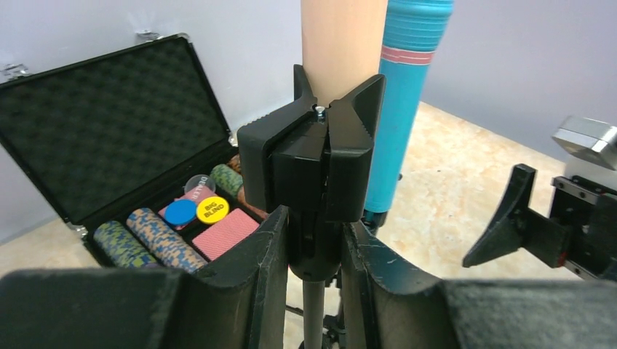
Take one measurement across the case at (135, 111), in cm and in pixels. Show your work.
Actual size ≈ 30.8 cm
Edge pixels: (38, 189), (199, 60)
Apparent size = √((199 − 38)² + (189 − 60)²) = 206 px
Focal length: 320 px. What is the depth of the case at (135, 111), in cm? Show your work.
Depth = focal length × actual size / apparent size = 320 × 30.8 / 206 = 47.8 cm
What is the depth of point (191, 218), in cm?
49.1
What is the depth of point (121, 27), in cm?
47.9
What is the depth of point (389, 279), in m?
0.07
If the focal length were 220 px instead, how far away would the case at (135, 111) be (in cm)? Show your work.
Depth = focal length × actual size / apparent size = 220 × 30.8 / 206 = 32.9 cm
